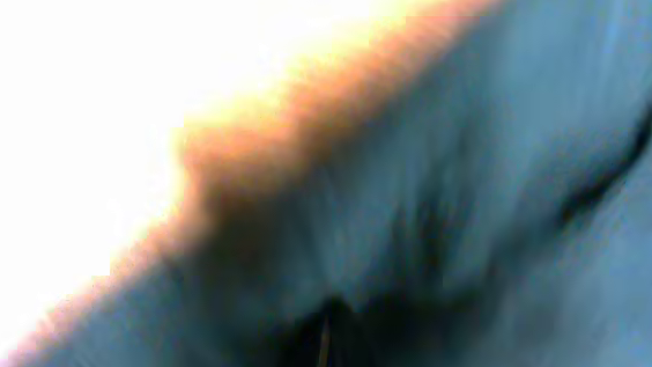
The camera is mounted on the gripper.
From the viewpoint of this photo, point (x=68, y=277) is 74 millimetres away.
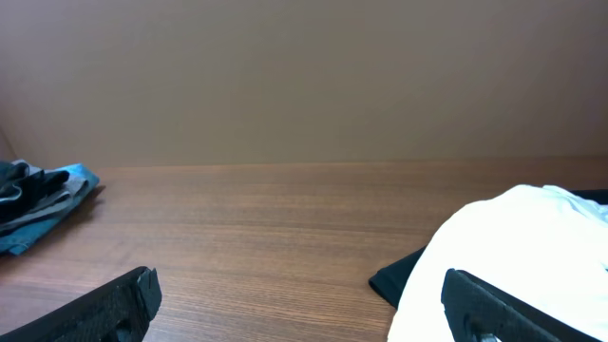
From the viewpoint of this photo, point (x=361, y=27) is 501 millimetres away.
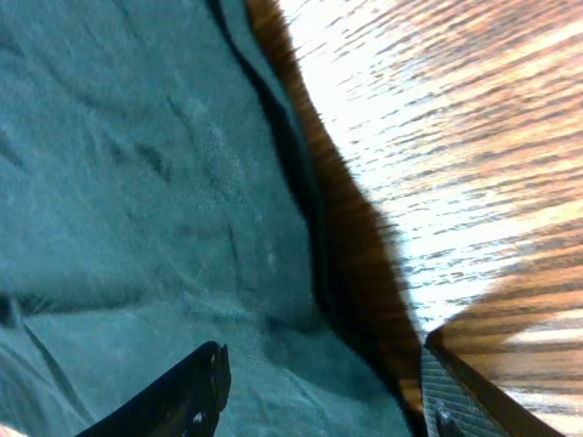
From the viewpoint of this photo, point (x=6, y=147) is 159 millimetres away.
